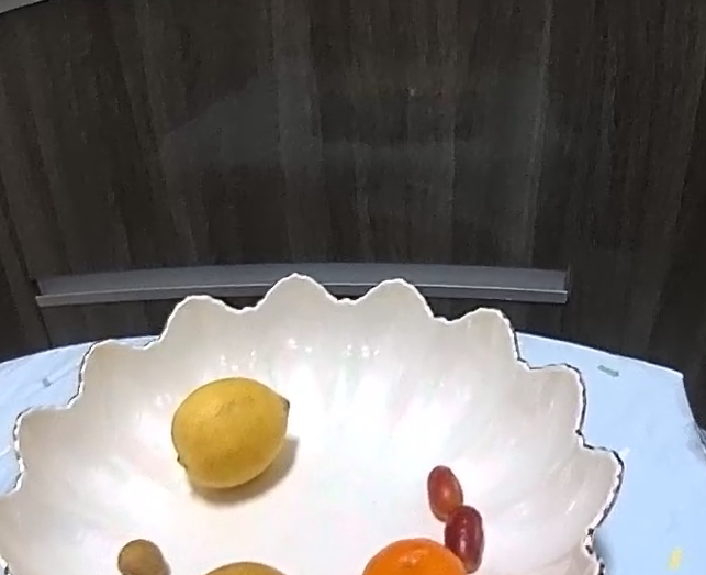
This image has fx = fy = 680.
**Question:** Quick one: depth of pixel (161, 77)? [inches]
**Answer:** 23.7in.

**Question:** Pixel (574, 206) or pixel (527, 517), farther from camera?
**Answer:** Pixel (574, 206).

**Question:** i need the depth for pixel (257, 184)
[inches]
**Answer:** 25.5in.

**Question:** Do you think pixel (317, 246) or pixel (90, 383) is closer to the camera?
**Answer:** Pixel (90, 383).

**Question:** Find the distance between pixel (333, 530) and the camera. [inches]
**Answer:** 12.5in.

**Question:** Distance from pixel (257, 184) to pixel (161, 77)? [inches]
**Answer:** 5.5in.

